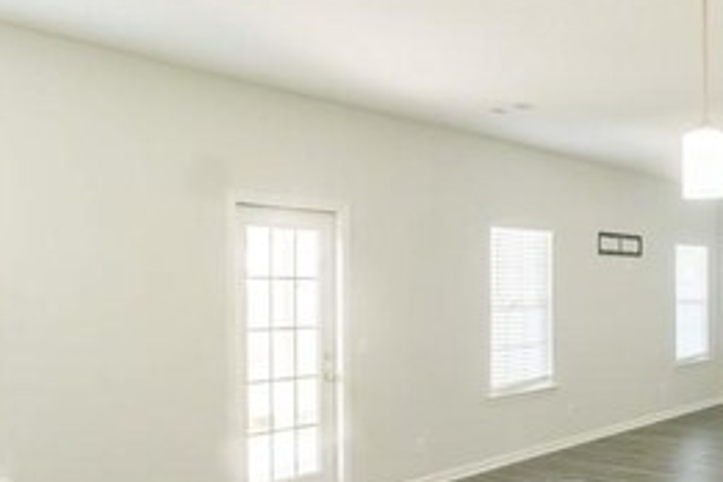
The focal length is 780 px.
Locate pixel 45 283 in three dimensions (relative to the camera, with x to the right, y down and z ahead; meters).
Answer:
(-1.48, 0.23, 4.12)

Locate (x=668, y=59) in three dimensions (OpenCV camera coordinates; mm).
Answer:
(1677, -980, 4087)

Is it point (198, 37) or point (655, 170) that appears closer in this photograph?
point (198, 37)

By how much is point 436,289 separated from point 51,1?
320cm

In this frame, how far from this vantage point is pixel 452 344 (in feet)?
19.8

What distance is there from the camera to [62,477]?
13.5 feet

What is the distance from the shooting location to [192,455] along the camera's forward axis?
4.58 metres

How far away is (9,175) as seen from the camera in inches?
160

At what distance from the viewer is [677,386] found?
28.2 ft

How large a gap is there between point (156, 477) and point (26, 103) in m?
2.01

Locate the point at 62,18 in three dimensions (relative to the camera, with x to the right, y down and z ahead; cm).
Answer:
(-130, -99, 396)

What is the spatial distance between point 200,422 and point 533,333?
332cm

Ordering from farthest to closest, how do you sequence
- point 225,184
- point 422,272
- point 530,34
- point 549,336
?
point 549,336
point 422,272
point 225,184
point 530,34

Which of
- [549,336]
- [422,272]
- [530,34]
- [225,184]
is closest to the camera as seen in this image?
[530,34]

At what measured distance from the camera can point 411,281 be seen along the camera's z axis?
18.9ft

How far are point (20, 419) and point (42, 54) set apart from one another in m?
1.76

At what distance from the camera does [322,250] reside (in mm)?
5319

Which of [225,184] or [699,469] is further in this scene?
[699,469]

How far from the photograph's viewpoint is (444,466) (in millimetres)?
5924

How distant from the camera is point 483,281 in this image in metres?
6.30

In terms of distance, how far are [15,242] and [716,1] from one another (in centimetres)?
339

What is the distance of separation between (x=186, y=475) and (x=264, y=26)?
2479 mm

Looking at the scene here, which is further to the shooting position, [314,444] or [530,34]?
[314,444]
